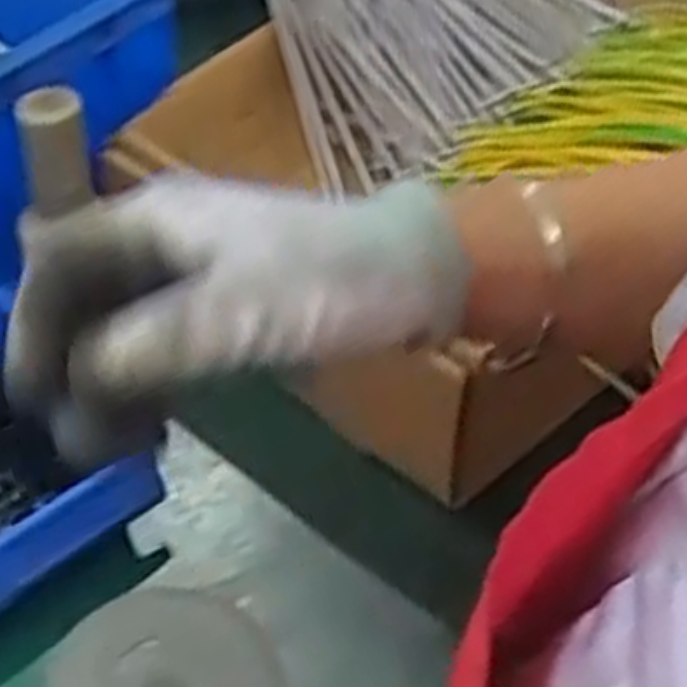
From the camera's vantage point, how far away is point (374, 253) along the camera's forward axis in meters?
0.414

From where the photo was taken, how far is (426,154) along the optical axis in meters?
0.764

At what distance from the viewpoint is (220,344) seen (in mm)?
381

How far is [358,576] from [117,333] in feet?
0.901

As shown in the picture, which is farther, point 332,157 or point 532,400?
point 332,157

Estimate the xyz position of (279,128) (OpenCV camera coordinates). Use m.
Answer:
(-0.037, -0.126, 0.777)

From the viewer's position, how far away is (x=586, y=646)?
314 mm

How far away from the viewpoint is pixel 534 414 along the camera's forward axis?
0.630m

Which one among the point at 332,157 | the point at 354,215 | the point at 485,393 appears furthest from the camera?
the point at 332,157

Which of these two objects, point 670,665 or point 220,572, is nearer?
point 670,665

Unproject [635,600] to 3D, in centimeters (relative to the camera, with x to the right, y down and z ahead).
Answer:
(6.3, 5.6, 30.2)

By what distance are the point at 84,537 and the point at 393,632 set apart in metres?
0.141

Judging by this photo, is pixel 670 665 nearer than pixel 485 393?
Yes

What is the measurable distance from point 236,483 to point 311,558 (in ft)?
0.174

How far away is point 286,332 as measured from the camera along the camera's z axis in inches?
15.36

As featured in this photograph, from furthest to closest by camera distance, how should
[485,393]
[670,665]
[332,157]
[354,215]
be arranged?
[332,157] → [485,393] → [354,215] → [670,665]

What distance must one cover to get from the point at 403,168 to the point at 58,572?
1.034 feet

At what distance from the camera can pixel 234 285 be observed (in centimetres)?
39.2

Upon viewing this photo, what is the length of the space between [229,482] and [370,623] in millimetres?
101

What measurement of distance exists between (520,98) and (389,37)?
0.092 meters

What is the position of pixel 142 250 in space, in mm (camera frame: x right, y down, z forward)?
(-60, -28, 395)

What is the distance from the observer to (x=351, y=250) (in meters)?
0.413

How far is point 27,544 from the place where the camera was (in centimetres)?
57.0
